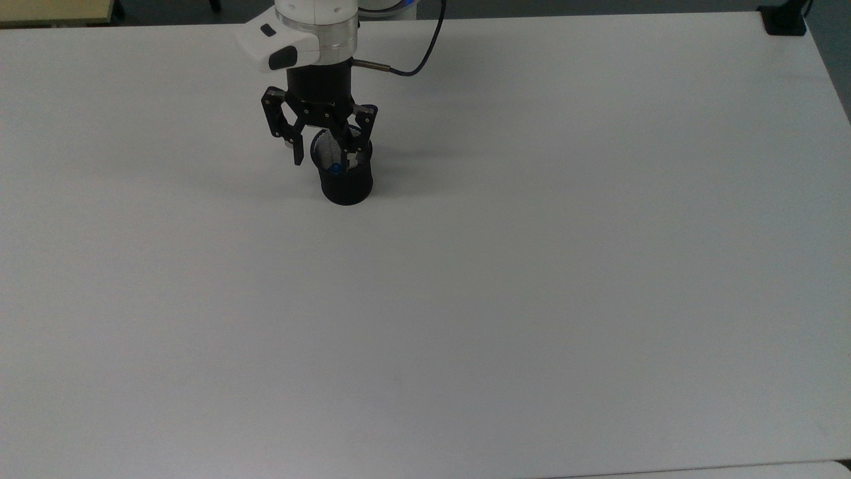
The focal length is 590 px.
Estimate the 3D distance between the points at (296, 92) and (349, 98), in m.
0.064
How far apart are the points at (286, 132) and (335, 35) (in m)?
0.181
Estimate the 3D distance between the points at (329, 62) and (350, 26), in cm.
5.9
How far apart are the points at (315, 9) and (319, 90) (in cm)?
9.9
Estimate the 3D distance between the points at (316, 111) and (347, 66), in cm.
7.8
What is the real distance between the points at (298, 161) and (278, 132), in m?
0.053
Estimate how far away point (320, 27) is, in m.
0.609
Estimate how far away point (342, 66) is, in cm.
66.4
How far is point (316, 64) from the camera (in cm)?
66.0
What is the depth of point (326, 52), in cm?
63.2
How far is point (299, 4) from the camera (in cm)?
59.6
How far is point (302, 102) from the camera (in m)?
0.717
